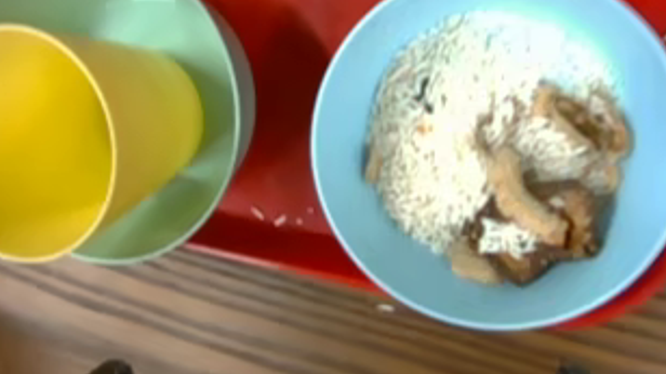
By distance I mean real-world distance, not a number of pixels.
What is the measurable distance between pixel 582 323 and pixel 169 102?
167mm

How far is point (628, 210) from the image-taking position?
23.8 centimetres

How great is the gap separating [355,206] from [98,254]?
0.099 metres

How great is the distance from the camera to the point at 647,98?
22.7 centimetres

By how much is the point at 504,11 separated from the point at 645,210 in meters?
0.084

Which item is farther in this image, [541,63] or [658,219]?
[541,63]

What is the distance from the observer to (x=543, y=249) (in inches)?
9.63

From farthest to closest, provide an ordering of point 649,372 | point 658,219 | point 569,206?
point 649,372, point 569,206, point 658,219

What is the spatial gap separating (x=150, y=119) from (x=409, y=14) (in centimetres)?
9.3

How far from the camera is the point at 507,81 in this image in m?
0.251

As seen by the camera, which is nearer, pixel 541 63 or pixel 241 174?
pixel 541 63

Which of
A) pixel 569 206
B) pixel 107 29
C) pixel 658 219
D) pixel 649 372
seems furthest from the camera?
pixel 107 29

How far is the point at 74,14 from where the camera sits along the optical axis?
0.285 metres

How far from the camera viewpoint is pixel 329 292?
30.4 cm

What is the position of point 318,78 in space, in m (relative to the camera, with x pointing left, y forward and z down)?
(0.005, 0.279, -0.044)

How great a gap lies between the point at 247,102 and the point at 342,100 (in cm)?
3.5

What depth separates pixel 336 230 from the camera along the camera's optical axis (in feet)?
0.790

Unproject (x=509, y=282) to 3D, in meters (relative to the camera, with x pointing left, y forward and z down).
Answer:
(-0.063, 0.253, 0.034)

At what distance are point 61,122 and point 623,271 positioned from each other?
20.5 centimetres

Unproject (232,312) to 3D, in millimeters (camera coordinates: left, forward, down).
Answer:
(45, 319, 55)

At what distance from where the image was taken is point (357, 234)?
0.248 metres

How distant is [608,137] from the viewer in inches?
9.73

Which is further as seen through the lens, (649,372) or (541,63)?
(649,372)
